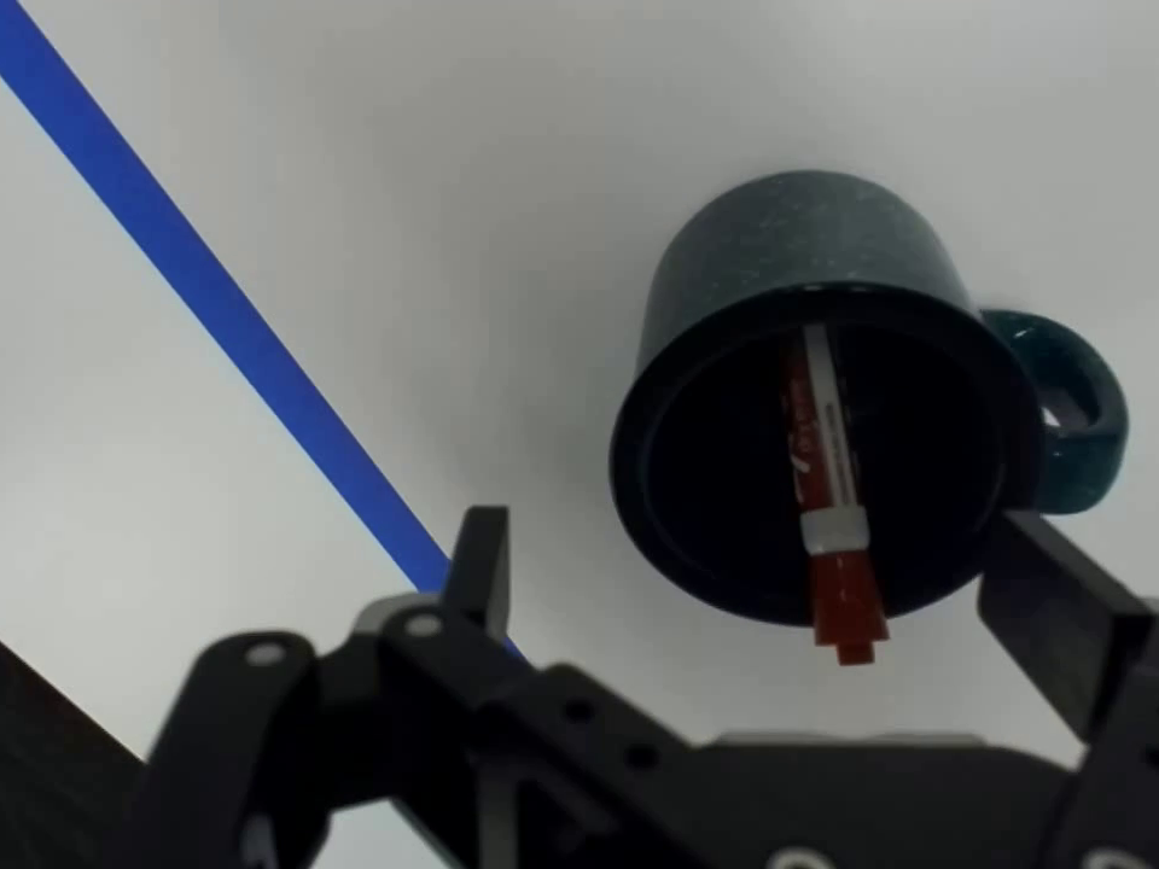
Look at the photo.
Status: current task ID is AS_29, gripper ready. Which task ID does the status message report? The current task ID is AS_29.
How far into the scene is the marker at column 830, row 495, counting from the camera? Give it in inches. 8.8 inches.
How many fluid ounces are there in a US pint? There are 16 US fluid ounces in a US pint.
I'm curious how wide the marker at column 830, row 495 is. Give it in inches. 0.6 inches.
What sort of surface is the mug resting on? It's resting on a smooth white surface.
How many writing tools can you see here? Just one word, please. One
Give me a length estimate for the marker at column 830, row 495. Give it in inches. 3.2 inches.
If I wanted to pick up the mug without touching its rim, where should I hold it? By its handle.
